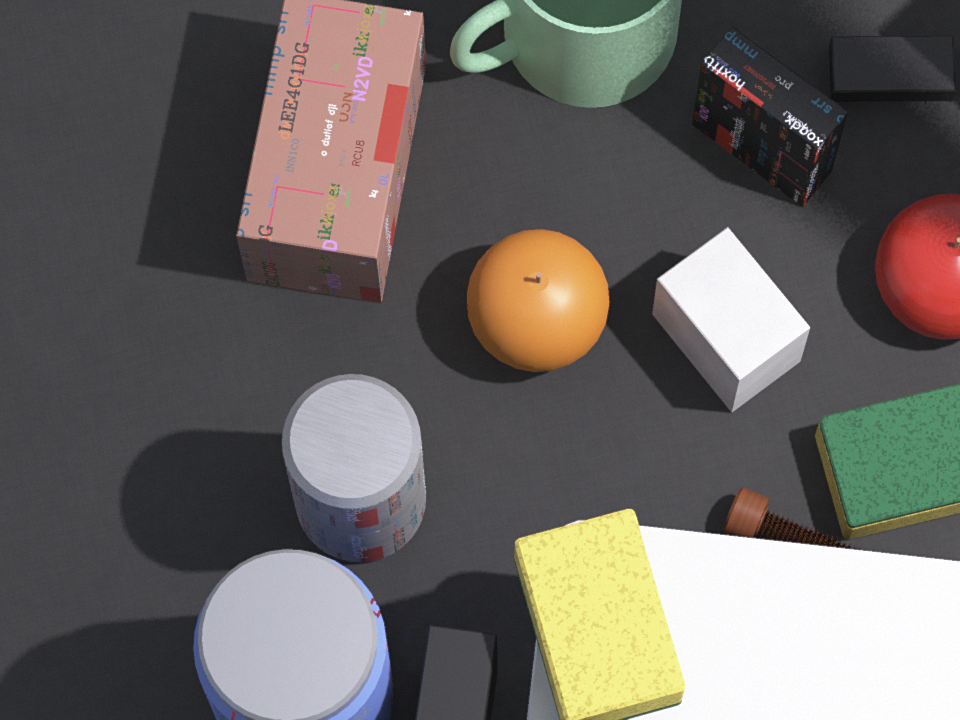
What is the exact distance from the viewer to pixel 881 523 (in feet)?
5.830

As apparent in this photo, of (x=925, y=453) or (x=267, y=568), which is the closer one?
(x=267, y=568)

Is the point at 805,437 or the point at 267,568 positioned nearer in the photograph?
the point at 267,568

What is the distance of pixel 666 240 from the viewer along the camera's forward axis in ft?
6.043

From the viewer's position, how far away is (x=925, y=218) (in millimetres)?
1779

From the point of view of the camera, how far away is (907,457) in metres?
1.776

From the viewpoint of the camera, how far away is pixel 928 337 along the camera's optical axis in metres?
1.826

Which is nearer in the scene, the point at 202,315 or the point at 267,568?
the point at 267,568

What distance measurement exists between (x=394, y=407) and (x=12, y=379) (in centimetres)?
23.9

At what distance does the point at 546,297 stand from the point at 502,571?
0.466ft

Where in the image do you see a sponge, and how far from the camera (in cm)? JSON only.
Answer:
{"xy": [599, 619], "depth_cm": 164.8}

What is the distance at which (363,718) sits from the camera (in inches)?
65.99

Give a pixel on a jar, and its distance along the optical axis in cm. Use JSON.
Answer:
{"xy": [293, 643], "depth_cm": 163.6}

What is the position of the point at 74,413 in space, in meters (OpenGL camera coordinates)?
(-0.207, -0.027, -1.818)

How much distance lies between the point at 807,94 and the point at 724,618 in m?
0.270

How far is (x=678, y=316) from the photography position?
1.783 meters

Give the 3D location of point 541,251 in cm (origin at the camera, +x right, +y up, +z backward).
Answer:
(3.1, 5.4, -177.4)

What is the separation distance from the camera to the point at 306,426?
168.9cm
